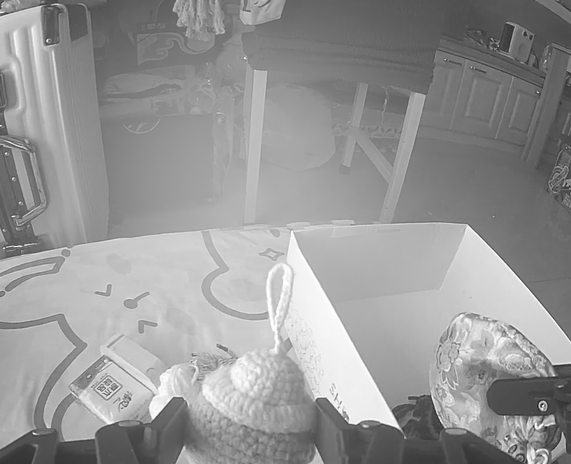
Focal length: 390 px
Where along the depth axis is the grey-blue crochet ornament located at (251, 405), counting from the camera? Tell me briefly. Around 0.116 m.
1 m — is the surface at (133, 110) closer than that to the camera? yes
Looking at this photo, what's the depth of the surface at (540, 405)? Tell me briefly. Roughly 0.137 m from the viewpoint.
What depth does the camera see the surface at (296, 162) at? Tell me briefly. Depth: 1.235 m.
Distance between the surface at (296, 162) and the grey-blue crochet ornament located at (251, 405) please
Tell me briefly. Roughly 1.154 m.
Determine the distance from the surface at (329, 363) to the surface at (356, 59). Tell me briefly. Just about 0.608 m.
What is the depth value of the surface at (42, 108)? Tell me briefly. 0.441 m from the camera.
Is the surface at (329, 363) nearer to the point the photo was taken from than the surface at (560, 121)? yes
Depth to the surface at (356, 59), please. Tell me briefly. It's roughly 0.719 m from the lens.
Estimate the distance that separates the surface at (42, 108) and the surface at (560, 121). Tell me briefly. Close to 2.415 m.
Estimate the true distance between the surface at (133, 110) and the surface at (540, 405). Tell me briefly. About 0.919 m apart.
